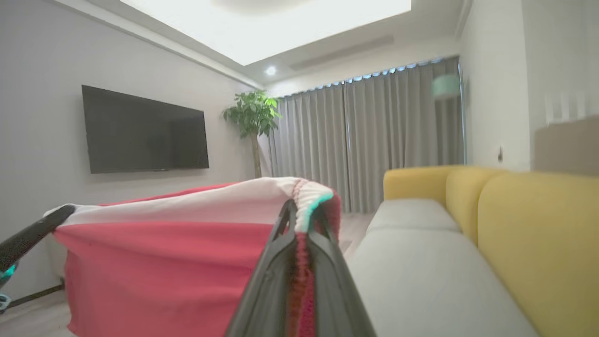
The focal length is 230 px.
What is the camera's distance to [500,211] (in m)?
0.877

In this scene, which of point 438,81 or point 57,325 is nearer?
point 57,325

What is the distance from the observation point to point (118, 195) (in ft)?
6.761

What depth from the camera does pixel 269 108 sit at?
11.293 feet

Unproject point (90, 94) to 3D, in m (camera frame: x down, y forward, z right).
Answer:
(-0.766, 1.832, -1.734)

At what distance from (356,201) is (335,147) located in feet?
3.092

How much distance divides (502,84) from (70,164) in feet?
10.907

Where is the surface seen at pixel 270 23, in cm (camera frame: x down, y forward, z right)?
(-182.8, 253.6, -33.3)

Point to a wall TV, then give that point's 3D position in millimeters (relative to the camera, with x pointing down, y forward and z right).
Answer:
(145,135), at (-499, 2222, -1506)

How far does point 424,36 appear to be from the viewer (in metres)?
2.979

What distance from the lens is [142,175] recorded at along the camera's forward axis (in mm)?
2258

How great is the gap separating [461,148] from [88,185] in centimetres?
409.5

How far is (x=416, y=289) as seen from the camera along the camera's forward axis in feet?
2.320

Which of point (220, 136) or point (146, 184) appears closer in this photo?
point (146, 184)

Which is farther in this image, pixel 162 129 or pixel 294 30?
pixel 294 30

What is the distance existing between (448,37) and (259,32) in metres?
2.440

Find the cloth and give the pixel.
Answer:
[164,271]

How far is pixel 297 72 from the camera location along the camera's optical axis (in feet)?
12.743

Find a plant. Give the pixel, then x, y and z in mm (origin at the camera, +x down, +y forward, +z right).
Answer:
[252, 117], at (-983, 3264, -675)

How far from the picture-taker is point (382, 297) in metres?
0.684
